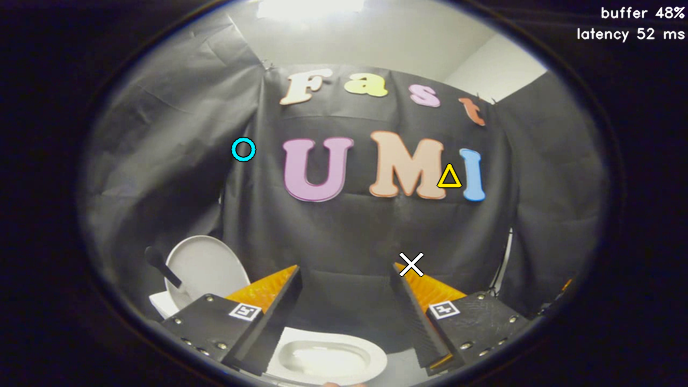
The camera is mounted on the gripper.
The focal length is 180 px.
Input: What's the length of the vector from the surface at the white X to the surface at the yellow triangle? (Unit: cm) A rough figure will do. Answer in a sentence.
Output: The segment joining the surface at the white X and the surface at the yellow triangle has a length of 49 cm.
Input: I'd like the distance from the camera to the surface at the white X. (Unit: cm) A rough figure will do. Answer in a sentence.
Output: The surface at the white X has a depth from the camera of 66 cm.
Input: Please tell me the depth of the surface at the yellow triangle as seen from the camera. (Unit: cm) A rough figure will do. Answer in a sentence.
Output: In camera coordinates, the surface at the yellow triangle has a depth of 70 cm.
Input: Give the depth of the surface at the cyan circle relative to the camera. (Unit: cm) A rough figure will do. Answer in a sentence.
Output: The z-distance from the camera to the surface at the cyan circle is 71 cm.
